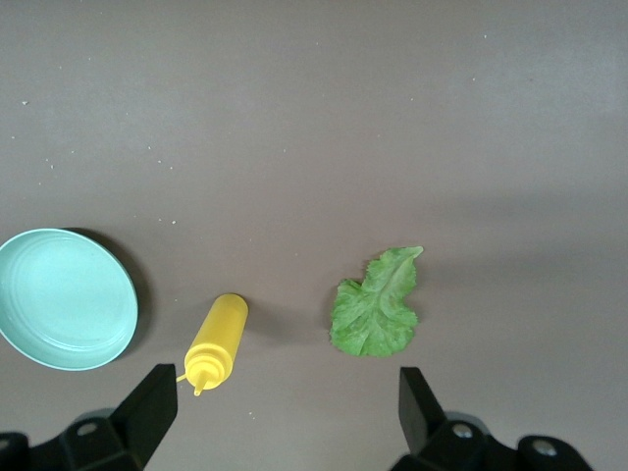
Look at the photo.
Depth order question: does the spot at pixel (x=222, y=341) come after the spot at pixel (x=62, y=353) going away from the camera?
Options: No | Yes
Answer: No
So which is further, the spot at pixel (x=23, y=167) or the spot at pixel (x=93, y=442)?
Options: the spot at pixel (x=23, y=167) | the spot at pixel (x=93, y=442)
Answer: the spot at pixel (x=23, y=167)
Estimate the distance from the camera to the spot at pixel (x=303, y=46).
Options: 43.1 centimetres | 21.8 centimetres | 85.2 centimetres
Answer: 43.1 centimetres
Depth to the spot at pixel (x=547, y=407), please.
Options: 164.3 centimetres | 93.4 centimetres | 53.1 centimetres | 289.1 centimetres
Answer: 53.1 centimetres
Depth of the spot at pixel (x=157, y=210) from the viewer?
Options: 87.4 centimetres | 48.3 centimetres
Answer: 48.3 centimetres
Measure the straight-line distance from the spot at pixel (x=62, y=353) to the spot at pixel (x=547, y=407).
Options: 148.3 centimetres | 68.3 centimetres | 14.5 centimetres | 31.5 centimetres
Answer: 68.3 centimetres
The spot at pixel (x=23, y=167) is how far from the spot at pixel (x=303, y=46)?
Options: 38.2 centimetres | 21.9 centimetres
Answer: 38.2 centimetres
